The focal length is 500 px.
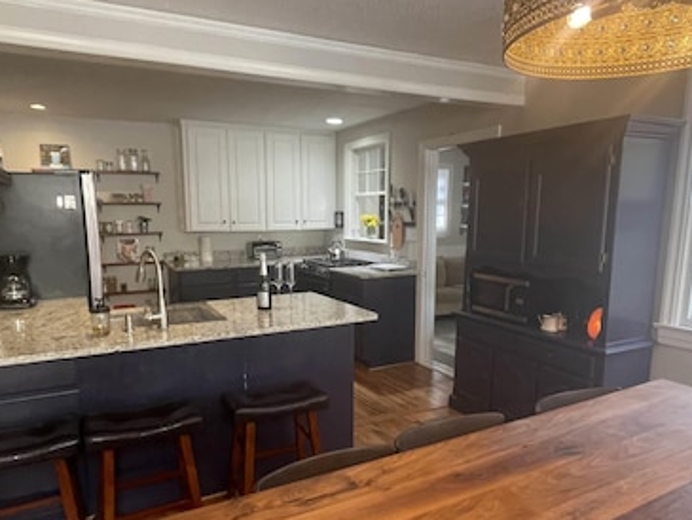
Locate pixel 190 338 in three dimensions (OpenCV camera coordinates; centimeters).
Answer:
(-68, 35, 211)

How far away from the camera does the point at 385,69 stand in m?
3.16

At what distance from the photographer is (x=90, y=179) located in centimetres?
310

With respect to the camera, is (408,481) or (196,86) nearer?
(408,481)

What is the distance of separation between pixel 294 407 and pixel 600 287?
5.77 ft

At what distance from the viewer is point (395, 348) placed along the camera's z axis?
4.57 meters

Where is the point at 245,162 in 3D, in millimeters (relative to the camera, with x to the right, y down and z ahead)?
(-1113, -1041, 5465)

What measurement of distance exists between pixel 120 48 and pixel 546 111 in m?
2.68

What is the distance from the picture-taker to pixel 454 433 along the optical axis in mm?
1534

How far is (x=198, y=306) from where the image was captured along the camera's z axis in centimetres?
279

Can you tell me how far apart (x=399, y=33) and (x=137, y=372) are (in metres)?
2.25

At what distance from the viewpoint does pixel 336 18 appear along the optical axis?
2.62 metres

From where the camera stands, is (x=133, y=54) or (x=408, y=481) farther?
(x=133, y=54)

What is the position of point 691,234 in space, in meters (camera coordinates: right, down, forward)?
(1.83, -0.12, 2.77)

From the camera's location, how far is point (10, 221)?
298 cm

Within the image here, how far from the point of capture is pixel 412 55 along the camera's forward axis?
10.6 ft

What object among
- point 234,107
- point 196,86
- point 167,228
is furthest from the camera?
point 167,228

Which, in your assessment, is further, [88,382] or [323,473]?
[88,382]

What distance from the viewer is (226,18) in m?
2.57

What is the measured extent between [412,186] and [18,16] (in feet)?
10.7

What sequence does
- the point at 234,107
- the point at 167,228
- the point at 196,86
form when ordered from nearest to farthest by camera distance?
the point at 196,86
the point at 234,107
the point at 167,228

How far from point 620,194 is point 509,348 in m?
1.11

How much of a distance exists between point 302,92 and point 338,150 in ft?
6.66
